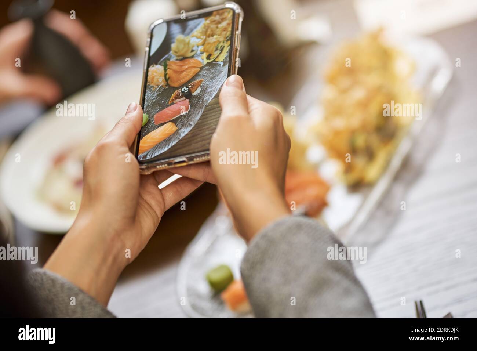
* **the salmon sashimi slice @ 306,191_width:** 40 millimeters
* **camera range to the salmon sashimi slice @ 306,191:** 760 millimeters
